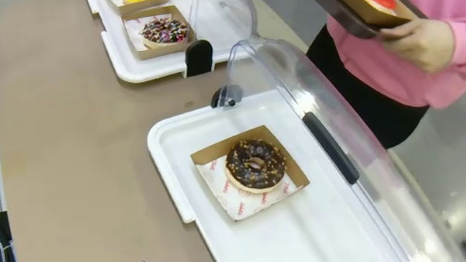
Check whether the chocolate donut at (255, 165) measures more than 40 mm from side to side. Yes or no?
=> Yes
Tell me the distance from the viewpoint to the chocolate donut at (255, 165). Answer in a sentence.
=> The distance between the lens and the chocolate donut at (255, 165) is 20.7 in.
